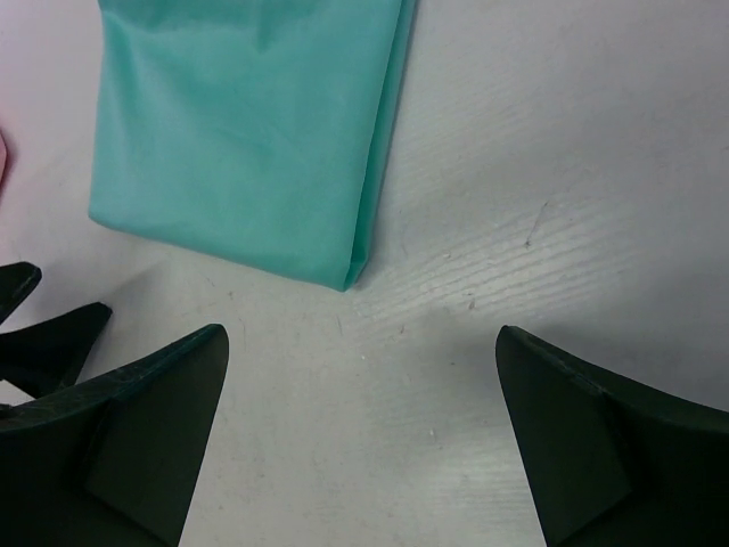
### From the camera's viewpoint, is the point at [130, 211] closer in than the point at [531, 199]? (Y/N)
N

### the depth at the point at [41, 26]? In centimeters, please. A rough figure will do.
39

### What's the distance from my viewpoint to the point at [374, 385]? In centimeters, please. A rough figure will do.
23

